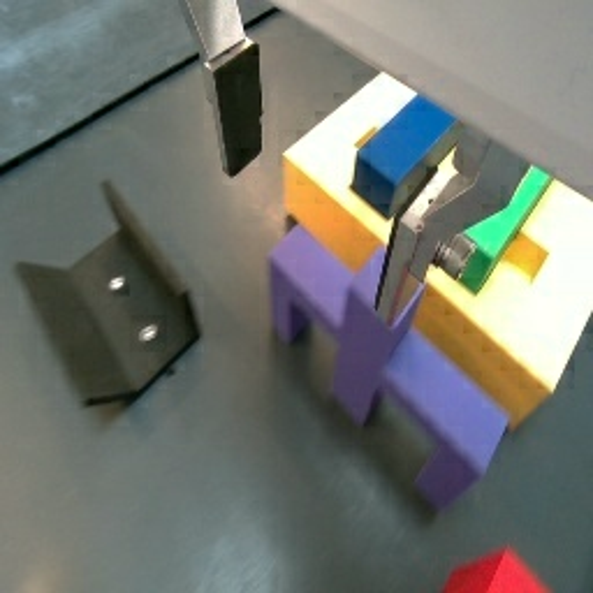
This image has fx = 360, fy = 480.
Input: Range to the point at (96, 399), in centimeters?
Output: around 23.5 cm
Input: Between the point at (255, 499) and the point at (107, 318), what's closest to the camera?
Output: the point at (255, 499)
Input: does the point at (209, 343) sit further than 40 cm away from the lens
(Y/N)
Output: N
